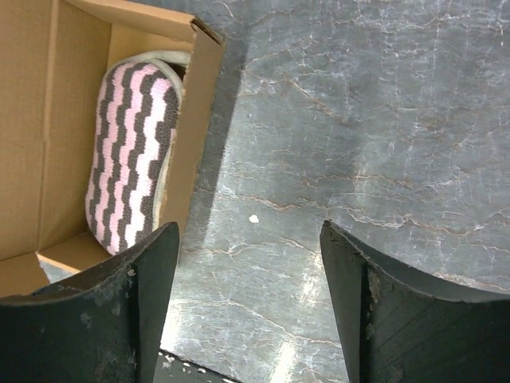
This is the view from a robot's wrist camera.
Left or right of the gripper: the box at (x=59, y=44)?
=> left
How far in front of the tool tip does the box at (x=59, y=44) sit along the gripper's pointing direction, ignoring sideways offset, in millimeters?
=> 121 millimeters
